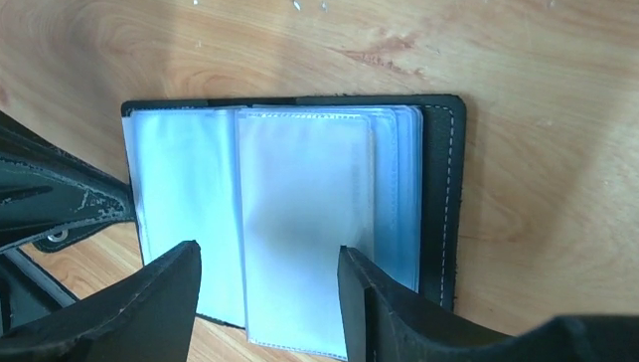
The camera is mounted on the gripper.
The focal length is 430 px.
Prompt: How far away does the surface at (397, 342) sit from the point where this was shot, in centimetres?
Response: Close to 7.1 centimetres.

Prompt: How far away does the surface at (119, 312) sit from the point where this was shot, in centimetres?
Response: Close to 8.3 centimetres.

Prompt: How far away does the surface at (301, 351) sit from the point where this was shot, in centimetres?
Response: Close to 17.1 centimetres.

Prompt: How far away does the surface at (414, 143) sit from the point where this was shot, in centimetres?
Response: Close to 13.5 centimetres.

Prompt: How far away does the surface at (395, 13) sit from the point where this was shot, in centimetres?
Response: Close to 13.6 centimetres.

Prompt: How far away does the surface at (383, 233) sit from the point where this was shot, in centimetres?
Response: Close to 14.4 centimetres.

